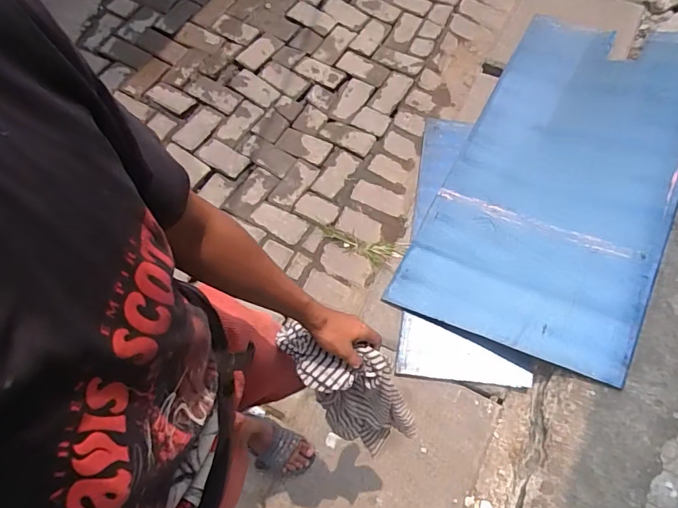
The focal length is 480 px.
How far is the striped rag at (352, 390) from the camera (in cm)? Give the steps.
Edges: (287, 318), (375, 455)
Actual span ≈ 30.2 cm
Apparent span = √((375 - 287)² + (455 - 318)²) = 163 px
Distance = focal length × actual span / apparent span = 480 × 30.2 / 163 = 88.9 cm
